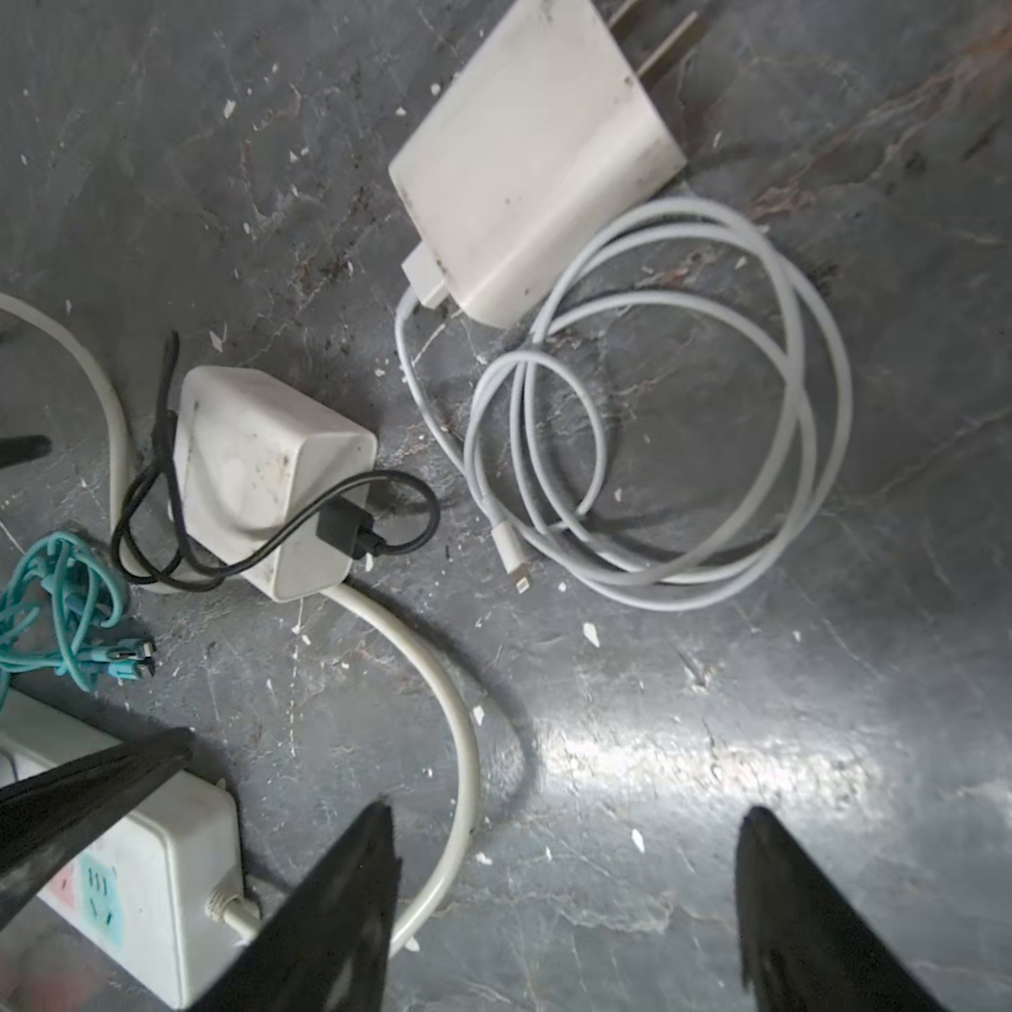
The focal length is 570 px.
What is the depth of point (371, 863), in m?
0.081
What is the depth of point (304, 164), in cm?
18.8
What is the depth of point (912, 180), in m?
0.114
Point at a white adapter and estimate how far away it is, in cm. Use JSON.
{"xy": [544, 145], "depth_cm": 12.3}
